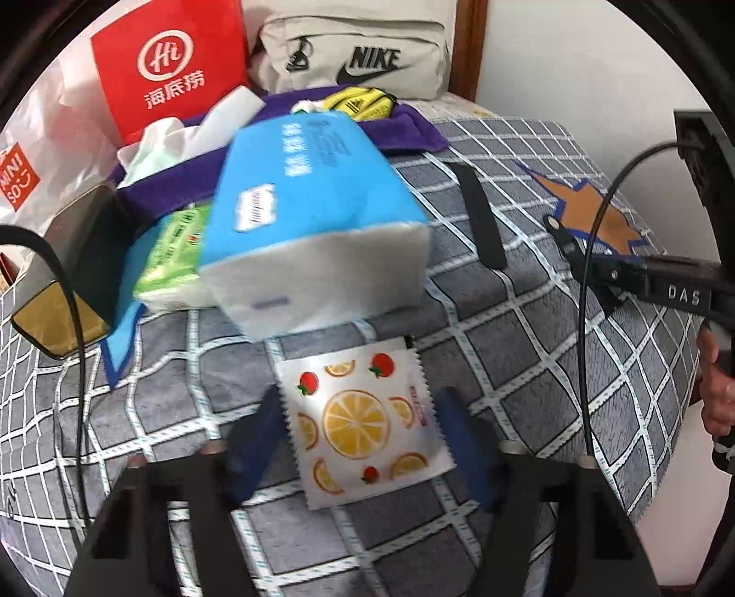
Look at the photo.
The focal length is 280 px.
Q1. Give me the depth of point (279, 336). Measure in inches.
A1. Somewhere near 5 inches.

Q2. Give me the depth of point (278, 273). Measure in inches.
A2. Somewhere near 4 inches.

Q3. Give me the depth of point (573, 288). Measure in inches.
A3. Somewhere near 6 inches.

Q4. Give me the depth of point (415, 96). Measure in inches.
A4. Somewhere near 14 inches.

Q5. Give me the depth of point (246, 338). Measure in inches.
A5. Somewhere near 5 inches.

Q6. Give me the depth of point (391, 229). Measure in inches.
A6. Somewhere near 4 inches.

